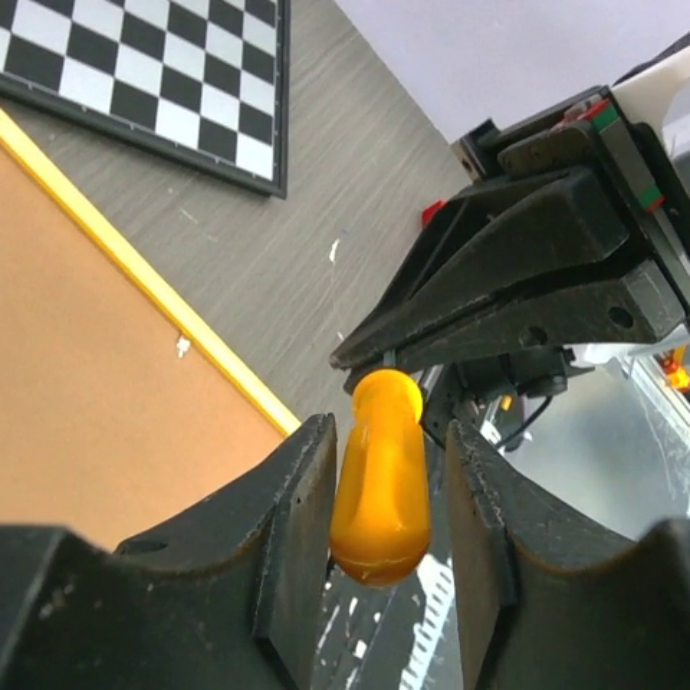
how far r the fingers from the small orange nub at pixel (x=383, y=506)
Answer in centimeters. Roughly is fine. Answer: 3 cm.
